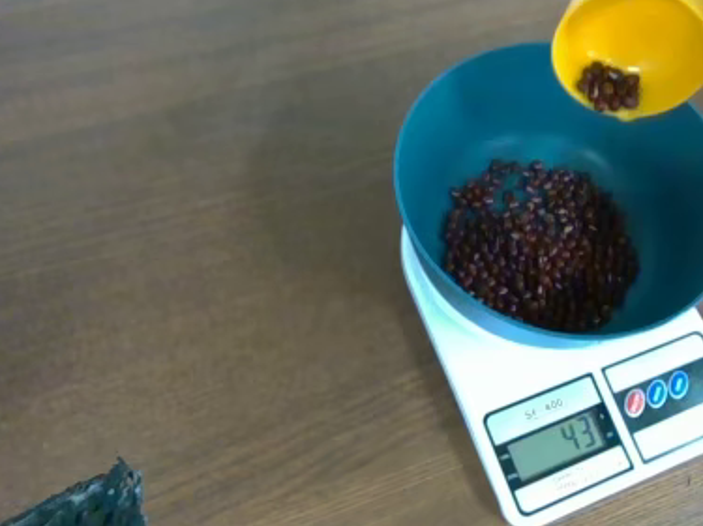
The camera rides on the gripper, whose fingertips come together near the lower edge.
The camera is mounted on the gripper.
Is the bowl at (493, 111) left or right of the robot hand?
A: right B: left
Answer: A
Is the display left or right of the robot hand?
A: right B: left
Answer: A
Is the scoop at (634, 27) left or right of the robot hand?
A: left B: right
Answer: B
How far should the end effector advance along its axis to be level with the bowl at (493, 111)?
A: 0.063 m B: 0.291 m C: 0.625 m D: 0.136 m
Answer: B
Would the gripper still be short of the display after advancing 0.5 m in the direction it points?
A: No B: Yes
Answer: A
